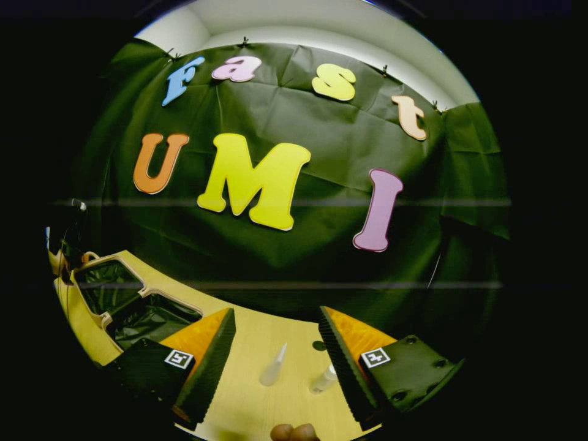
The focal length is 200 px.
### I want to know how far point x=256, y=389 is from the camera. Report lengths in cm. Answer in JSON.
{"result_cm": 31.2}

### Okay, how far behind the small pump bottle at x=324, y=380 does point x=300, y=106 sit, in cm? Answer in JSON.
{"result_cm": 36.6}

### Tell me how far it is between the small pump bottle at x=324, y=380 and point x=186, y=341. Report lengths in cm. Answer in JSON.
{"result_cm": 45.3}

